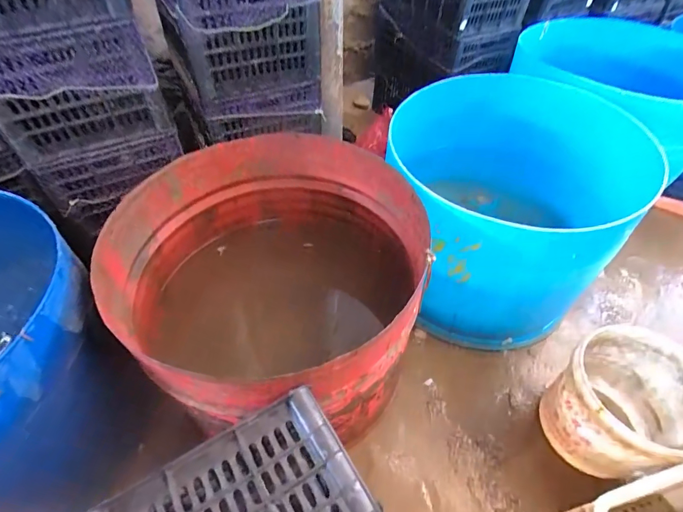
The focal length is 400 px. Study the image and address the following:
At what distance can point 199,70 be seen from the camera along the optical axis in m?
0.861

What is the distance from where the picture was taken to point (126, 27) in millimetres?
713

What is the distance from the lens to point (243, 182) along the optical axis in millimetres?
956

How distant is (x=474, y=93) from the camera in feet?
3.452

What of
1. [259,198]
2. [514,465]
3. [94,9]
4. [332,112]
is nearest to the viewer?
[94,9]

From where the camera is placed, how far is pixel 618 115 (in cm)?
108.4

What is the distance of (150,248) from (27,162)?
0.281 metres

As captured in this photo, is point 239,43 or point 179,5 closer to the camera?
point 179,5

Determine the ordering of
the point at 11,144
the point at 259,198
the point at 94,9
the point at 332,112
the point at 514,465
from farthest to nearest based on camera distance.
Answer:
the point at 332,112, the point at 259,198, the point at 514,465, the point at 11,144, the point at 94,9

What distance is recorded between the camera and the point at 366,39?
1904mm

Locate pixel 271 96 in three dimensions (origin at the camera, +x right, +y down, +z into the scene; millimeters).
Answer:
(-167, -380, 942)

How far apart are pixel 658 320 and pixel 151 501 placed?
1.198m

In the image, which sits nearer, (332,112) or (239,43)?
(239,43)

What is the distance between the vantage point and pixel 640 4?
4.692ft

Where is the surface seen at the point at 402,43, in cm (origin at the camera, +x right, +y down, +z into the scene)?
(25.7, -89.4, 166.7)

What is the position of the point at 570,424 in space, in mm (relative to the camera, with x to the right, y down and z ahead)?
(448, 330, 779)

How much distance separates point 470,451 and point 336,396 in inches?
16.83

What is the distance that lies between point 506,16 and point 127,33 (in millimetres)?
1128

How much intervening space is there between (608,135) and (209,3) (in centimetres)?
109.2

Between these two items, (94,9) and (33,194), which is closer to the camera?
(94,9)

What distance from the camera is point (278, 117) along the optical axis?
1010 mm

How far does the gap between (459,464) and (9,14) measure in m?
1.160

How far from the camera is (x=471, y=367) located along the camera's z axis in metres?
0.988
